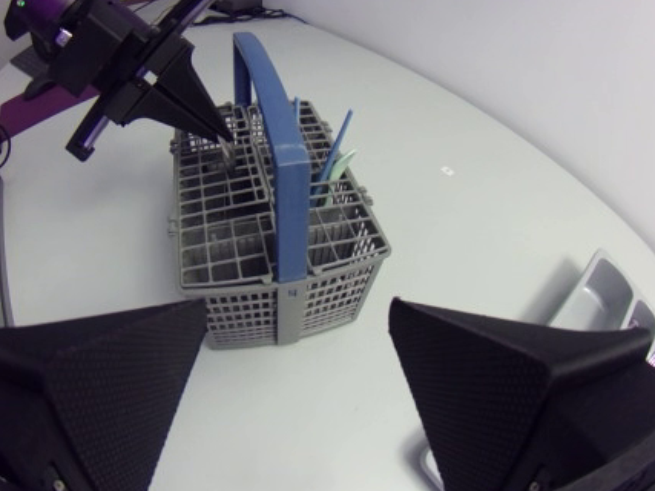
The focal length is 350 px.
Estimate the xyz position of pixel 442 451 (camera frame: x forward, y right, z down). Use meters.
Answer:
(0.076, 0.030, 0.054)

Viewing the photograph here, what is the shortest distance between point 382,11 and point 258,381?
841 mm

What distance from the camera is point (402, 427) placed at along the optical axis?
278 millimetres

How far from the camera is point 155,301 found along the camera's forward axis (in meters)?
0.32

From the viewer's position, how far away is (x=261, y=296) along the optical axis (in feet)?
0.77

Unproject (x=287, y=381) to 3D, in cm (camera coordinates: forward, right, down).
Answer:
(29.6, -3.4, 12.3)

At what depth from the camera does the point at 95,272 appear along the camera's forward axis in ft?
1.09

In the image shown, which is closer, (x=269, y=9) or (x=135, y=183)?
(x=135, y=183)

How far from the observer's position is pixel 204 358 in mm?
297

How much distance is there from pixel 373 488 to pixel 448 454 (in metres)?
0.23

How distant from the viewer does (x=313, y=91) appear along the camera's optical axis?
0.62 meters

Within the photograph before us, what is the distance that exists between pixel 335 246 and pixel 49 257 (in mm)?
355

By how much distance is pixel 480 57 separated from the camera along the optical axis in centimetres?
60.8

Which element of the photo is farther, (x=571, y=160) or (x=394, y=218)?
(x=571, y=160)

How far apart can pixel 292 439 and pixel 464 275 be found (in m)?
0.26

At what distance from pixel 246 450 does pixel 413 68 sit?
2.726ft

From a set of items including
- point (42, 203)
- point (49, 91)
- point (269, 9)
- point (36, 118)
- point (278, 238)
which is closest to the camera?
point (278, 238)

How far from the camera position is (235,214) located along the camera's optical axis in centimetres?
25.1

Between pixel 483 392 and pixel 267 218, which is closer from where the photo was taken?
pixel 483 392

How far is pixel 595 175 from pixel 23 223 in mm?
991

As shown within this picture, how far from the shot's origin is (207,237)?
235 millimetres

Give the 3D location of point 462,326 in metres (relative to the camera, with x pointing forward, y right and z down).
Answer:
(0.071, 0.030, 0.018)

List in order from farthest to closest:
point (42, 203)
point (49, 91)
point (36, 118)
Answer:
point (49, 91), point (36, 118), point (42, 203)
